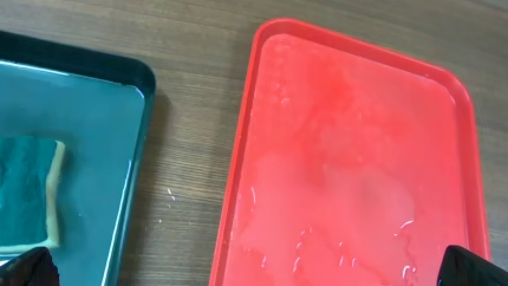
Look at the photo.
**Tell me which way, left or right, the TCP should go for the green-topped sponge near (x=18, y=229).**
Left.

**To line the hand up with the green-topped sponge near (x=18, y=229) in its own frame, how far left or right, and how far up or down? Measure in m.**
Shift 0.175 m left and 0.121 m down.

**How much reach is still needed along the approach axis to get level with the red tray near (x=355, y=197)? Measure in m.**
About 0.266 m.

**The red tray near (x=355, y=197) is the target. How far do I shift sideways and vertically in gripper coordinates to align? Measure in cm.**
It's 11.4 cm right and 17.1 cm down in the gripper's frame.

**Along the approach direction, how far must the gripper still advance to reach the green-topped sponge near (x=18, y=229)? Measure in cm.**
Approximately 15.5 cm.

